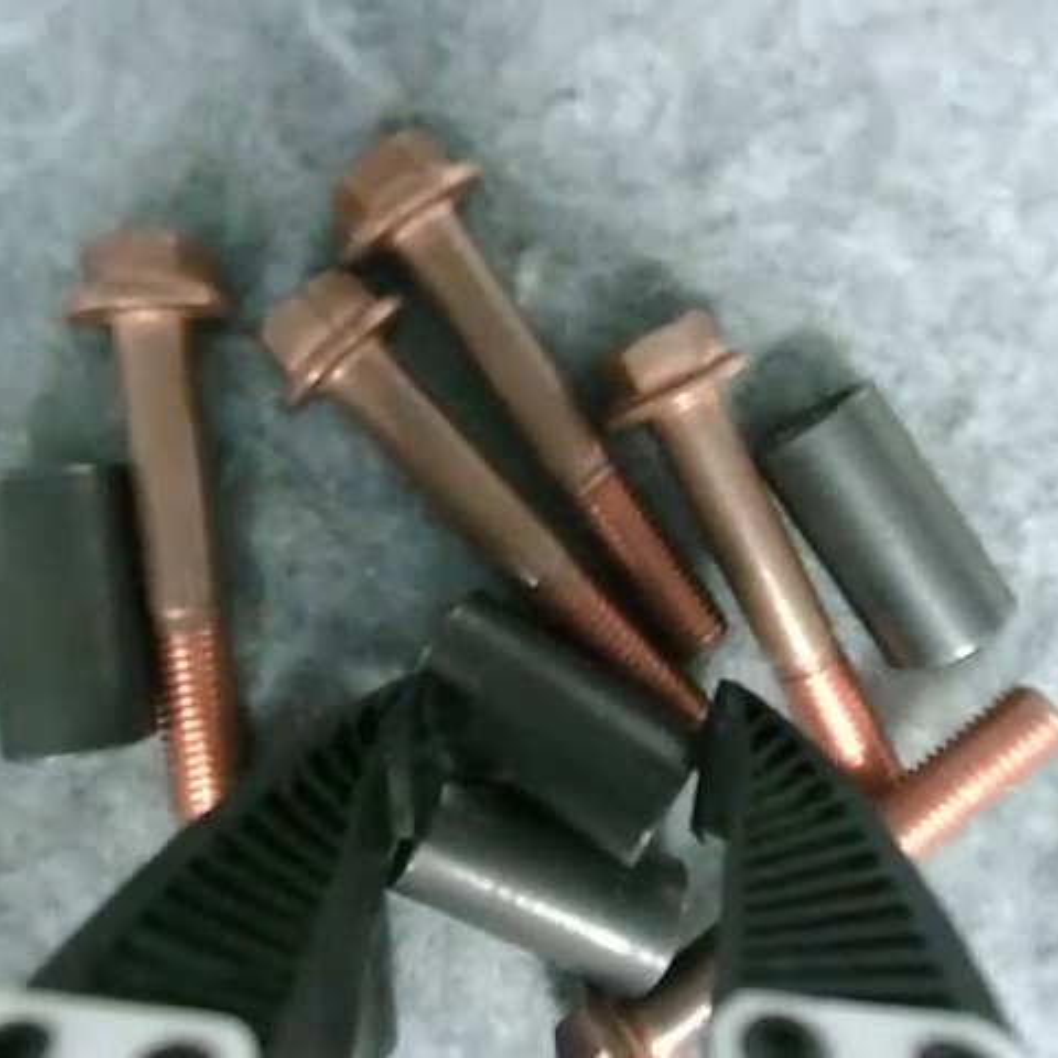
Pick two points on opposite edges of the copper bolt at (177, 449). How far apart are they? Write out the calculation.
Physical span ≈ 5.9 cm
Opposite edges: (131, 232), (240, 738)
Span in pixels = √((240 - 131)² + (738 - 232)²) = 518 px
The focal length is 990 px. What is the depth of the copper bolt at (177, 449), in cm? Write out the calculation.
Distance from the camera = focal length · physical span / span in pixels = 990 · 5.9 / 518 = 11.3 cm
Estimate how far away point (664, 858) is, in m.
0.12
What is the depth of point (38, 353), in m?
0.12
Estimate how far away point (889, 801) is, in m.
0.12
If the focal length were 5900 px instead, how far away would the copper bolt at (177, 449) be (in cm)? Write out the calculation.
Distance from the camera = focal length · physical span / span in pixels = 5900 · 5.9 / 518 = 67.2 cm
